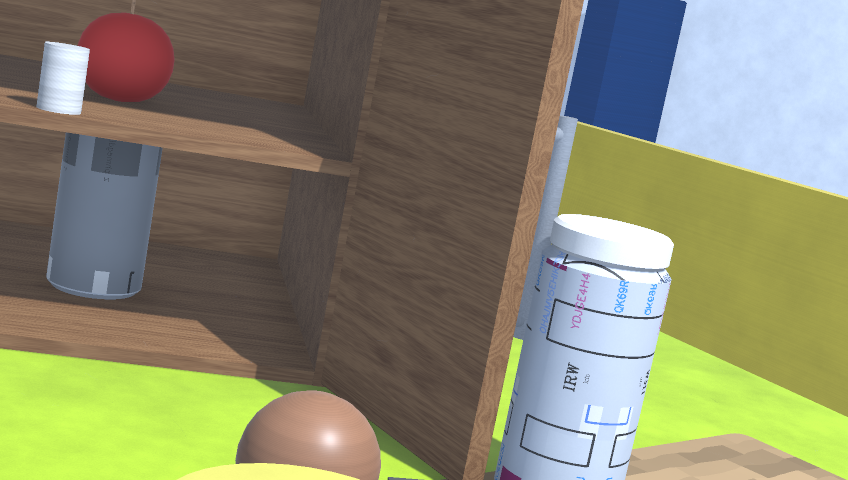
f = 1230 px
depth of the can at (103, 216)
approximately 0.838 metres
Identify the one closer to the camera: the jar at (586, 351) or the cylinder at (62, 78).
the jar
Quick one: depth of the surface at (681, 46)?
approximately 3.260 metres
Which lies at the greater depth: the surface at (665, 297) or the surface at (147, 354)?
the surface at (147, 354)
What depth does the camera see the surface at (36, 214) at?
approximately 1.031 metres
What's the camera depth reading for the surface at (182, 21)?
approximately 1.019 metres
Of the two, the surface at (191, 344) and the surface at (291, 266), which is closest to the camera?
the surface at (191, 344)
